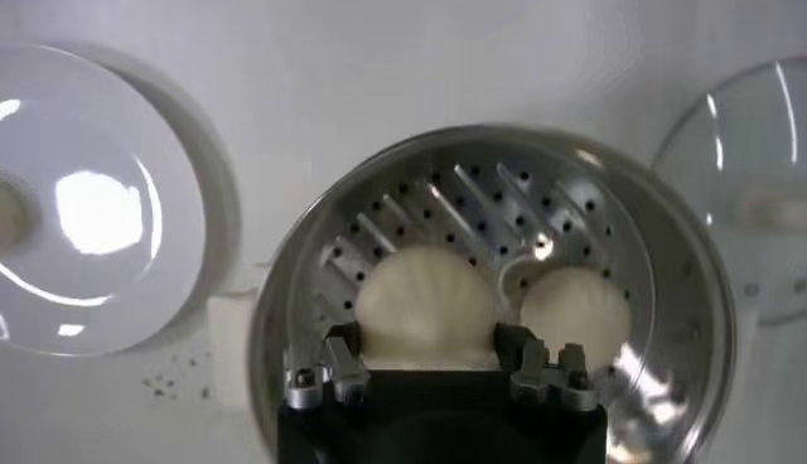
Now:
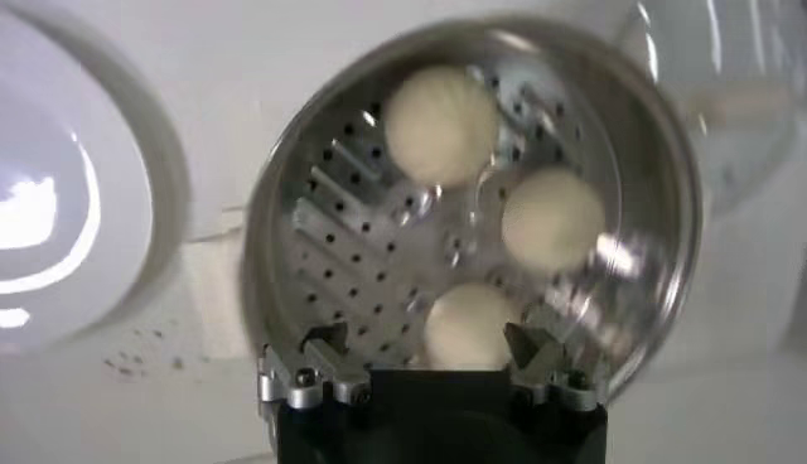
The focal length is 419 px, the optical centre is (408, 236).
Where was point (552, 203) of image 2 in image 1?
[575, 300]
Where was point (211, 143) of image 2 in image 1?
[264, 195]
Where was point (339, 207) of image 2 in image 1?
[361, 276]
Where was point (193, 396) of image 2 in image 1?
[214, 427]
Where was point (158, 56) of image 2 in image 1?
[230, 116]
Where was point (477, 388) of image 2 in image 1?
on the gripper
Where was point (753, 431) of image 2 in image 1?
out of view
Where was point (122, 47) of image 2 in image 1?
[203, 107]
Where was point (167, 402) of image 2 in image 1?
[190, 429]
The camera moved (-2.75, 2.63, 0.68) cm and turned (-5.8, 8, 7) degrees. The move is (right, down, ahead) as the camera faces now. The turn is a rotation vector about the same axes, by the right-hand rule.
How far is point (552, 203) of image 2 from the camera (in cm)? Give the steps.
In image 1: (575, 300)
Lens distortion: small
Corrected for the turn = (575, 300) rotated by (5.8, -8, -7) degrees = (513, 239)
Parallax in x = 513 - 552 = -39 px
Pixels from centre = 513 - 408 = 105 px
Depth = (focal length * move right - pixels from centre * move ahead) / parallax = (419 * (-2.75) - 105 * 0.68) / (-39) = (-1152.25 - 71.4) / (-39) = -1223.65 / (-39) = 31.4 cm
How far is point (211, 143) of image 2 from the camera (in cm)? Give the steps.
In image 1: (264, 195)
Lens distortion: small
Corrected for the turn = (264, 195) rotated by (5.8, -8, -7) degrees = (185, 171)
Parallax in y = 171 - 143 = 28 px
Pixels from centre = 171 - 236 = -65 px
Depth = (focal length * move down - pixels from centre * move ahead) / parallax = (419 * 2.63 - (-65) * 0.68) / 28 = (1101.97 - (-44.2)) / 28 = 1146.17 / 28 = 40.9 cm
